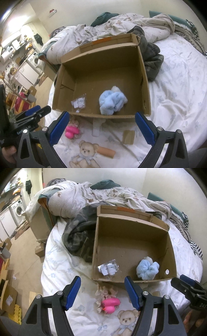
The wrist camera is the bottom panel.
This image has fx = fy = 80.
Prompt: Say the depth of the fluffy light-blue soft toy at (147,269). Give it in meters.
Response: The fluffy light-blue soft toy at (147,269) sits about 0.232 meters away.

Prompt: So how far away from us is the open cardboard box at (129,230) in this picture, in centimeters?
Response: Roughly 27.0 centimeters.

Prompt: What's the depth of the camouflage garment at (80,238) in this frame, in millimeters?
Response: Approximately 284 millimeters.

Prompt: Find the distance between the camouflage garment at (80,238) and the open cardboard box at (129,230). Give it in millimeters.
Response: Around 184 millimeters, point to point.

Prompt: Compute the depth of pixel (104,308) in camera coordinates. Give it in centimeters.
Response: It's roughly 17.6 centimeters from the lens.

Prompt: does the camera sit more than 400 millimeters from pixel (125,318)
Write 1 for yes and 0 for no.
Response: 0

